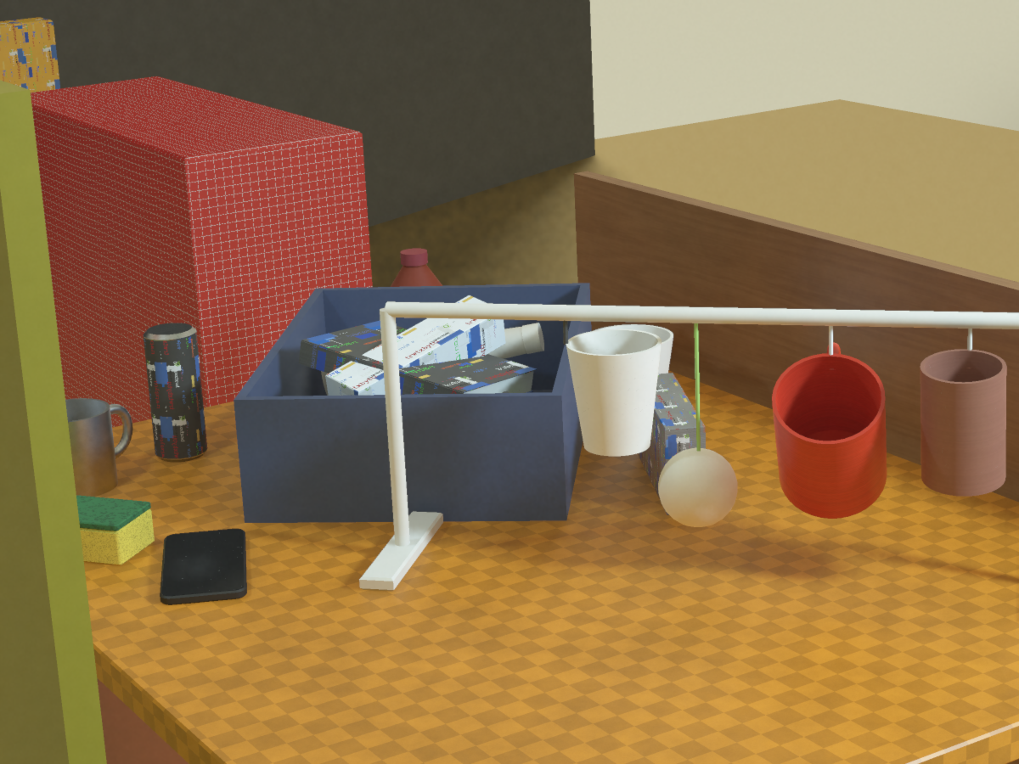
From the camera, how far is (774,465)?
2.025 metres

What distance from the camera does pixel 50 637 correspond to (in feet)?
3.492

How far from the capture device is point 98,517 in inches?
73.24

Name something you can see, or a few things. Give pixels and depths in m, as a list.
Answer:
- cup [615,388]: 1.720 m
- ball [697,487]: 1.727 m

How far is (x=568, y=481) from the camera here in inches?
76.13

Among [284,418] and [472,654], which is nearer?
[472,654]

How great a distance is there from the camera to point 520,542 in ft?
6.106

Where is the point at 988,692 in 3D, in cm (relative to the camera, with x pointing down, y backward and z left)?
(22.8, -153.3, -35.2)

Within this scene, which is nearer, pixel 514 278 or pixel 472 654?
pixel 472 654

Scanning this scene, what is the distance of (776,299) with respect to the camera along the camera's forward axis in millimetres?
2202

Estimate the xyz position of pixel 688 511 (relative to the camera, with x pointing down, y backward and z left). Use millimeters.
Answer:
(107, -1735, -148)

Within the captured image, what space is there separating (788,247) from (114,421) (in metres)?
1.694

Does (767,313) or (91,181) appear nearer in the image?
(767,313)

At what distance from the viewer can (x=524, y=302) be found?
2257 millimetres

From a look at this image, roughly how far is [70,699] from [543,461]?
865 mm

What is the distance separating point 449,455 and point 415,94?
4675 millimetres

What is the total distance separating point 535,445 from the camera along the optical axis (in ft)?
6.199

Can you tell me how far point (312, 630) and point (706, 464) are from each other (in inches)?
13.82
